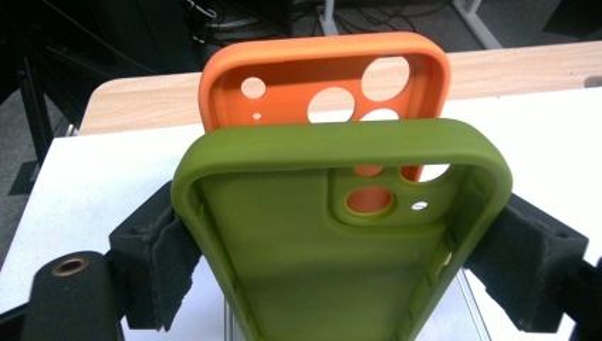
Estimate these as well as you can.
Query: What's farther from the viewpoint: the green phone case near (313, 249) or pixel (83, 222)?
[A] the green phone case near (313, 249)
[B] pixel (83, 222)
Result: [B] pixel (83, 222)
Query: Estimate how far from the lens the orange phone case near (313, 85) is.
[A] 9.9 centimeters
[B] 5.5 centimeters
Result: [A] 9.9 centimeters
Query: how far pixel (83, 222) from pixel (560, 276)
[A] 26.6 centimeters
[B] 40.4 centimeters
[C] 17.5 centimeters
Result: [A] 26.6 centimeters
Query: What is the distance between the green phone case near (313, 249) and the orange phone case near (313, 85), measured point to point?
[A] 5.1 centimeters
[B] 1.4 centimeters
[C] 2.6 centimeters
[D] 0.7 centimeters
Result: [A] 5.1 centimeters
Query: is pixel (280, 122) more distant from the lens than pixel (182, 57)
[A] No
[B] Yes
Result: [A] No
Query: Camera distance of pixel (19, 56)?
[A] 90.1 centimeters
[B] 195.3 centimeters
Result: [A] 90.1 centimeters
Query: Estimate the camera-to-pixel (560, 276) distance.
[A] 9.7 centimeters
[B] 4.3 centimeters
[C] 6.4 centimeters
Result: [C] 6.4 centimeters
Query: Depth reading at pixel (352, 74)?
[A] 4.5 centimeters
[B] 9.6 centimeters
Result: [B] 9.6 centimeters
